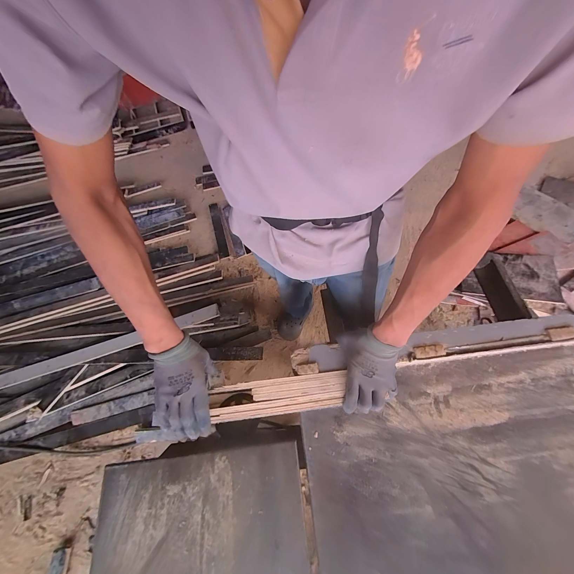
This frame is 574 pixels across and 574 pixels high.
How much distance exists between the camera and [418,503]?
1.537 feet

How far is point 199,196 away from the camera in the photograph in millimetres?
1901

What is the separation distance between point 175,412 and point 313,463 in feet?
0.94

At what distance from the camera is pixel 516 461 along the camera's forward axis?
1.612 feet

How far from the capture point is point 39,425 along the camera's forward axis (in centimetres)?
119.4

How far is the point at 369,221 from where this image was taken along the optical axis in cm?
42.0

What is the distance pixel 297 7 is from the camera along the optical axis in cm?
13.9

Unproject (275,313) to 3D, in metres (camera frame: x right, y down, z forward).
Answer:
(-0.065, 0.151, 1.448)

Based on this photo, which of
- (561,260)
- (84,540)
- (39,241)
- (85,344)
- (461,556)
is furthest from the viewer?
(39,241)

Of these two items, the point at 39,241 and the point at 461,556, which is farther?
the point at 39,241

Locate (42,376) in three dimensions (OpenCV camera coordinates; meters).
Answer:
(-1.230, 0.450, 1.276)

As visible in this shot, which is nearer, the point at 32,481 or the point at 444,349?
the point at 444,349

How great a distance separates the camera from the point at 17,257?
1.70 m

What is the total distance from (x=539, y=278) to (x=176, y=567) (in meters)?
1.89

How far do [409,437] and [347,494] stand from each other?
163 millimetres

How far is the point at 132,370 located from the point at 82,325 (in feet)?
1.39

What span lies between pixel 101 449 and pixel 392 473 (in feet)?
4.46

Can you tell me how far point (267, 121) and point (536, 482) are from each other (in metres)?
0.75

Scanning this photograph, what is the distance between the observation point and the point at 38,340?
1367mm

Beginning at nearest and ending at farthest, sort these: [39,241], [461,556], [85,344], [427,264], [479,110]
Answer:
1. [479,110]
2. [427,264]
3. [461,556]
4. [85,344]
5. [39,241]

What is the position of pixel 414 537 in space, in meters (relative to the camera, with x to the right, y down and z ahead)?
(0.225, 0.440, 0.445)

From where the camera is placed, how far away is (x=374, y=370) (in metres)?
0.47

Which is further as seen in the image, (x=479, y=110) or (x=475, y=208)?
(x=475, y=208)
